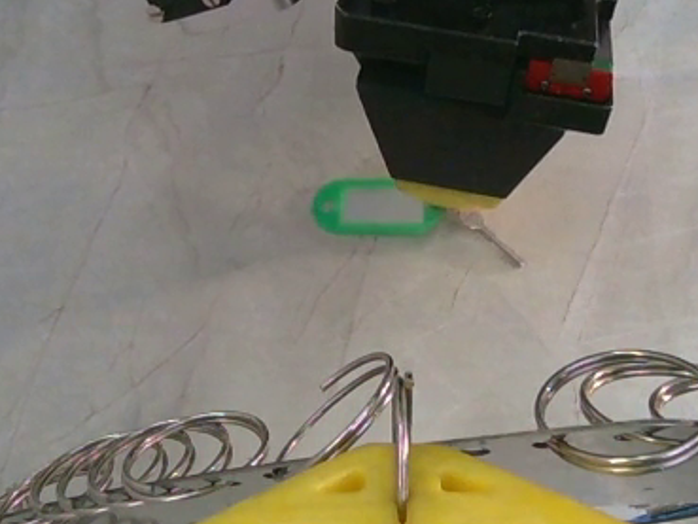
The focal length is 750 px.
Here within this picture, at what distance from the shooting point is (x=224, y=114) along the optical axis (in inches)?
11.64

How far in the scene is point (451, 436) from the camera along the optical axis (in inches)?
9.59

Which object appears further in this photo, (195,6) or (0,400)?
(0,400)

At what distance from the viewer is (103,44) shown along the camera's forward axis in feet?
1.022

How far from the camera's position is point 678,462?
0.110m

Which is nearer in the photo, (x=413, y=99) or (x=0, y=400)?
(x=413, y=99)

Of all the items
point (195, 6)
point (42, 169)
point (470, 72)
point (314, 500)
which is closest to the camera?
point (314, 500)

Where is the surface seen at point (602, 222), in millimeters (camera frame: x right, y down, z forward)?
(95, -15, 273)

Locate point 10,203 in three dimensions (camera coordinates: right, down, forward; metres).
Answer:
(-0.125, -0.022, 0.282)

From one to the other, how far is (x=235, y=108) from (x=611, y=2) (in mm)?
165

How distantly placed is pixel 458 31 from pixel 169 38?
18.7cm

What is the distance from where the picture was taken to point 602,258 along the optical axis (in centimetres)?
26.6

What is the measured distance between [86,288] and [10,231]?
0.125 ft

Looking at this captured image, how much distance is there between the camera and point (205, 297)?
0.870 feet

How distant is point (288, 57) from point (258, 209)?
0.072 m

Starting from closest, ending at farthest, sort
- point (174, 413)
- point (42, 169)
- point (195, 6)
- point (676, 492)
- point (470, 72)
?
point (676, 492), point (470, 72), point (195, 6), point (174, 413), point (42, 169)

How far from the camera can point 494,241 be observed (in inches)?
10.59

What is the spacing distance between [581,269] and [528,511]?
20.4 cm

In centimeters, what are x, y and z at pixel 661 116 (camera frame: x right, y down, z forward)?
(12.7, -5.9, 29.0)

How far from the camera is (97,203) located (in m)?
0.281

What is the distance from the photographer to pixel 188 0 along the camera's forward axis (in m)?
0.199

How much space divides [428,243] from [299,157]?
60 mm

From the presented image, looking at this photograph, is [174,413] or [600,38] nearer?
[600,38]
